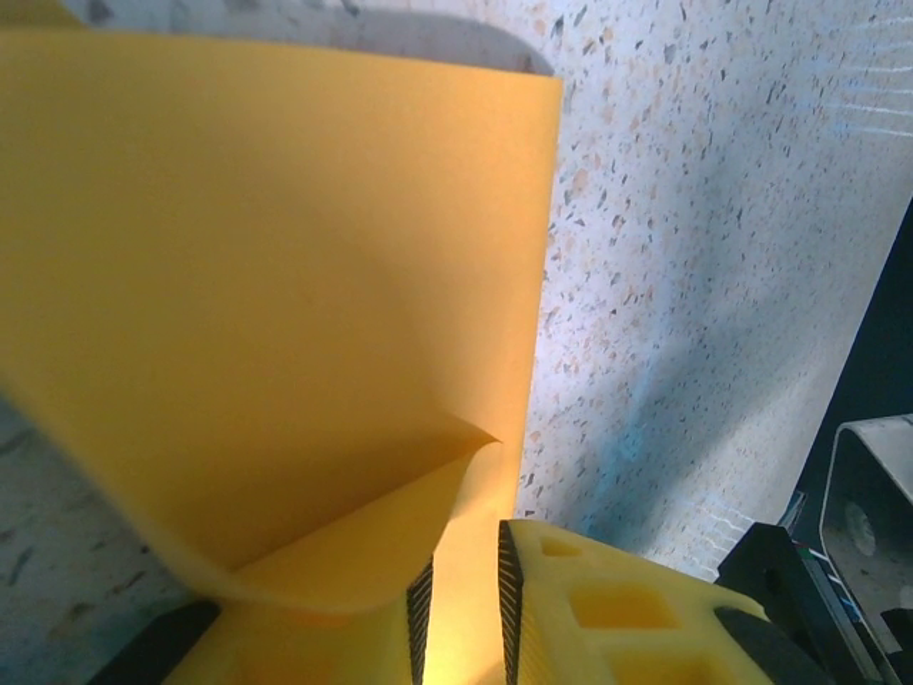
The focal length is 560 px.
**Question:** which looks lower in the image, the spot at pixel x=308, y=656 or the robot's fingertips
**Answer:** The spot at pixel x=308, y=656

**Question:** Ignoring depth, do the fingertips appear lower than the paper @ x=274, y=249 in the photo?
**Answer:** Yes

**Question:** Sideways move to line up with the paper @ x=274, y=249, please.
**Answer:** 1.9 centimetres to the left

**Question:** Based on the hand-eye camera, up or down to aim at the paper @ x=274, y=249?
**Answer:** Up

